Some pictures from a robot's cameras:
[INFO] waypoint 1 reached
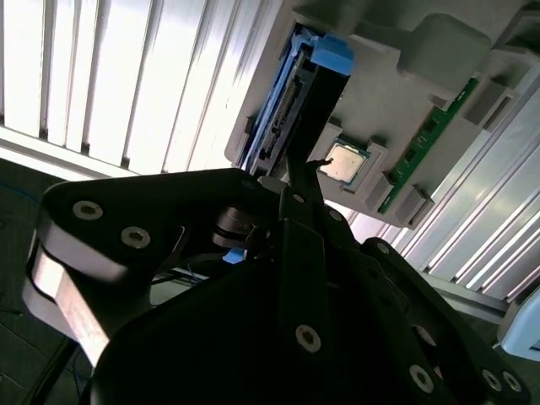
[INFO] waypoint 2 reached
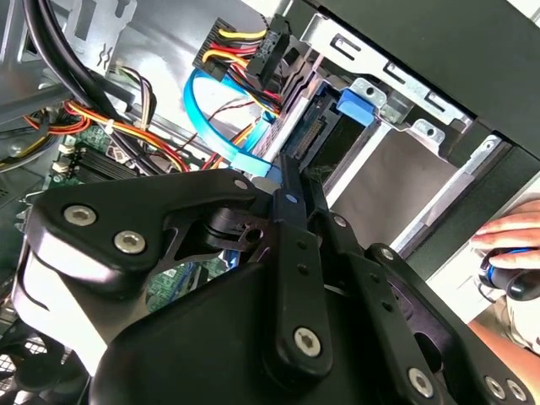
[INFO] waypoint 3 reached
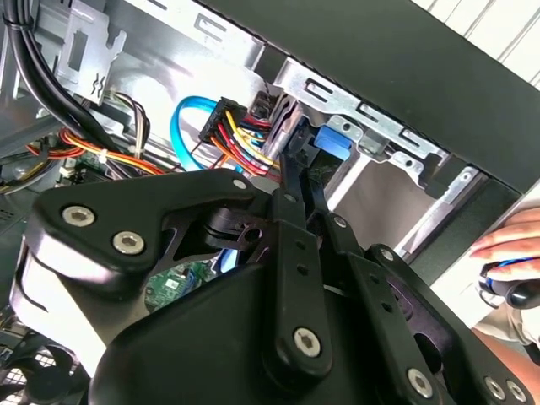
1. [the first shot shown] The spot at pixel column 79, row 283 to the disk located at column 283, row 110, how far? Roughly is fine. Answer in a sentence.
Measured point to point, the spot at pixel column 79, row 283 and the disk located at column 283, row 110 are 11 centimetres apart.
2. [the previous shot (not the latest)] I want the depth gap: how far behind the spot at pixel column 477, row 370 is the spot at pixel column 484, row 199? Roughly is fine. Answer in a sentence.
From the camera, the spot at pixel column 484, row 199 is more distant than the spot at pixel column 477, row 370 by 8 centimetres.
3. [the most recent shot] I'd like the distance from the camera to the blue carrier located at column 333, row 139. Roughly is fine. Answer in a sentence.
Relative to the camera, the blue carrier located at column 333, row 139 sits at a depth of 15 centimetres.
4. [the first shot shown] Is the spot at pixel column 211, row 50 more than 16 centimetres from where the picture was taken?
yes
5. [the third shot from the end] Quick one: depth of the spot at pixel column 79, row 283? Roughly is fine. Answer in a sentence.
The estimated depth of the spot at pixel column 79, row 283 from the camera is 7 centimetres.
